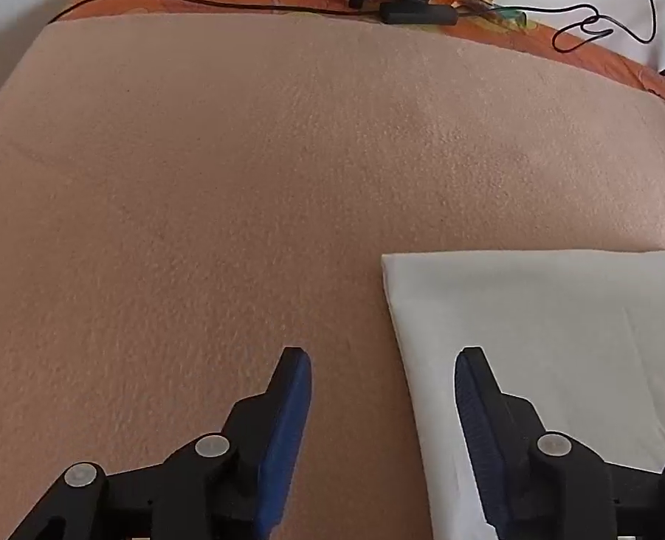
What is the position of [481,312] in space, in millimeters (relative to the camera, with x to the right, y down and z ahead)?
(66, 20, 196)

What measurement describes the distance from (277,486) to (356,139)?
219 mm

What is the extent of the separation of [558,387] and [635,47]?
20.86 inches

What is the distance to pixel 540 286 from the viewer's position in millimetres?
204

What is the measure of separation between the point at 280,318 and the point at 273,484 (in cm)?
12.4

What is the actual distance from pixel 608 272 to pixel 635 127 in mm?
245

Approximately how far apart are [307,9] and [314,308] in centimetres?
27.2

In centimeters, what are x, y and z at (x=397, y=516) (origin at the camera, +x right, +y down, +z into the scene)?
(2.3, 9.9, 16.1)

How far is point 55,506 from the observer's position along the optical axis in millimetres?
61

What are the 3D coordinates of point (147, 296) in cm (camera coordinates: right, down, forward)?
(-8.3, 1.2, 19.2)

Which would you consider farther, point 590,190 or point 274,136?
point 590,190

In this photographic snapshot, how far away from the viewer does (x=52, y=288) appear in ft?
0.60

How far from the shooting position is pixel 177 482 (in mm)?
69

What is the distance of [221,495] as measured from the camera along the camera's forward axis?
0.233 feet

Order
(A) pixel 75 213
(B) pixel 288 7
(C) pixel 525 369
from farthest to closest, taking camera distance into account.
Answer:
(B) pixel 288 7, (A) pixel 75 213, (C) pixel 525 369

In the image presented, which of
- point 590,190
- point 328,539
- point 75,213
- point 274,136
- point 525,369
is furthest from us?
point 590,190

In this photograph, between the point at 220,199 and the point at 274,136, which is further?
the point at 274,136

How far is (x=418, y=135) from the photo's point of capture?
0.895ft

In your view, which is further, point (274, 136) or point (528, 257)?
point (274, 136)

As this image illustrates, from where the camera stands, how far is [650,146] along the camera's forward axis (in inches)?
13.36

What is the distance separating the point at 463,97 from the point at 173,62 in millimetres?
210

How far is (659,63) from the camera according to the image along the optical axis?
1.529 feet

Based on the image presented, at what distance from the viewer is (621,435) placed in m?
0.17
